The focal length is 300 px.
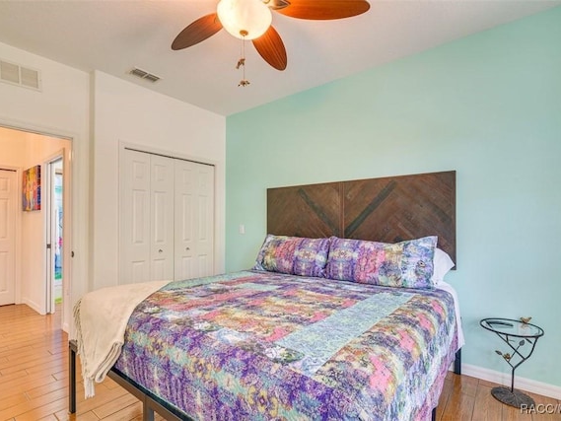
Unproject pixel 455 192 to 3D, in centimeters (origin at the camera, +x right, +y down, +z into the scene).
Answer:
(142, -14, 243)

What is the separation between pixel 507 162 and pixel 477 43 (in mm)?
979

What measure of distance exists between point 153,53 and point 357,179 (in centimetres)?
221

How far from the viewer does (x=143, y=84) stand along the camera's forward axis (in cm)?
319

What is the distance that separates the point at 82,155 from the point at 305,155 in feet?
7.53

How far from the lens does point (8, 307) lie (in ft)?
13.9

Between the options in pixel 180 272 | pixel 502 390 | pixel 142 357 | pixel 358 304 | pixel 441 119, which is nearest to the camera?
pixel 142 357

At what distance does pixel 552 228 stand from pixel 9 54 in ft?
14.6

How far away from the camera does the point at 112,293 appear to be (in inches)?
70.9

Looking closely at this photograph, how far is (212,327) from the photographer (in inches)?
51.9

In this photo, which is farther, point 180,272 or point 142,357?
point 180,272

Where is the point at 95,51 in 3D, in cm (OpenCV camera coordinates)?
(-163, -139, 260)

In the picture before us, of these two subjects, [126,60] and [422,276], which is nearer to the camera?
[422,276]

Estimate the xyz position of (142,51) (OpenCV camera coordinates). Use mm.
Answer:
(-1214, -1394, 2603)

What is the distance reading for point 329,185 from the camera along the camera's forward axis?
3.14 metres

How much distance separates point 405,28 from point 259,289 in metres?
2.27

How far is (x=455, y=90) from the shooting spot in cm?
246

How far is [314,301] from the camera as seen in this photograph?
1787mm

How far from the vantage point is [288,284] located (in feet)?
7.52

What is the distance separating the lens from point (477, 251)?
2.34m

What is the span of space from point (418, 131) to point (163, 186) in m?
2.79

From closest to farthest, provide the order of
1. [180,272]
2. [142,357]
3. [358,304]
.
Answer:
[142,357], [358,304], [180,272]

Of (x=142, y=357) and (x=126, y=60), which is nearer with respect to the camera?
(x=142, y=357)
